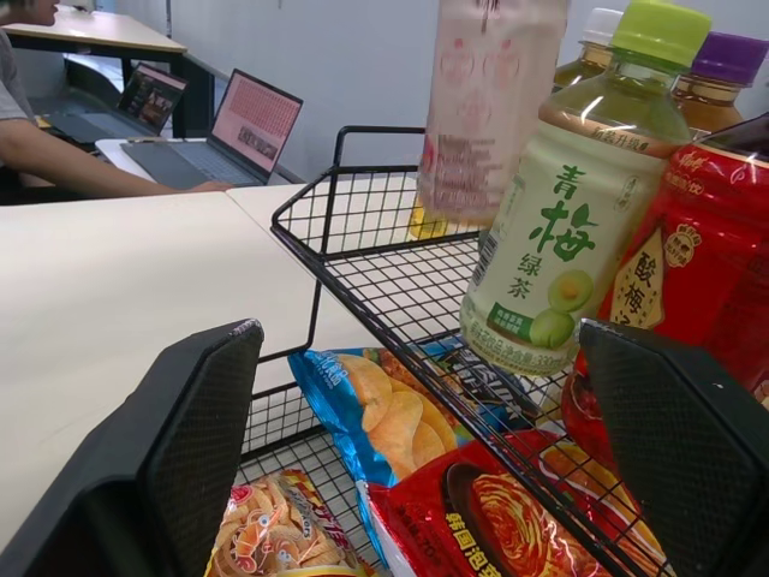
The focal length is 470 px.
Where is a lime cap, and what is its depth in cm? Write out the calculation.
Pixel: (657, 29)
Edge pixels: (621, 19), (703, 41)
Apparent span = √((703 − 621)² + (41 − 19)²) = 85 px
Actual span ≈ 2.8 cm
Depth = focal length × actual span ÷ apparent span = 470 × 2.8 ÷ 85 = 15.5 cm
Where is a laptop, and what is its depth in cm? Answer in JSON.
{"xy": [257, 114], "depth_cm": 115.4}
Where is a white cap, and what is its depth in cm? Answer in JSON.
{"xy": [602, 21], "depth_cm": 23.6}
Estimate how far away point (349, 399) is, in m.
0.29
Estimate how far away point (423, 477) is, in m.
0.24
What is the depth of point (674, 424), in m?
0.07
